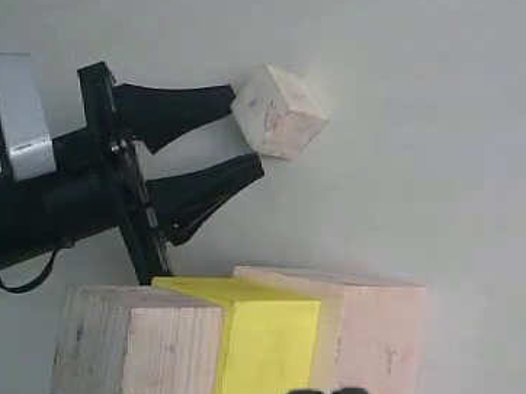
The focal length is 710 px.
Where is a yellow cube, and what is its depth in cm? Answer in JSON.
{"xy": [270, 323], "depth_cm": 35.1}
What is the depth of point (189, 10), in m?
0.58
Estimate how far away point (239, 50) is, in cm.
53.8
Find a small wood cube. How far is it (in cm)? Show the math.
Location: (138, 348)
Endpoints: (57, 347), (216, 373)
Span in the image = √((216 − 57)² + (373 − 347)²) = 161 px
Physical span ≈ 7.1 cm
Distance from the camera = focal length × physical span ÷ span in the image = 710 × 7.1 ÷ 161 = 31.3 cm
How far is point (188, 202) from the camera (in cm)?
44.6
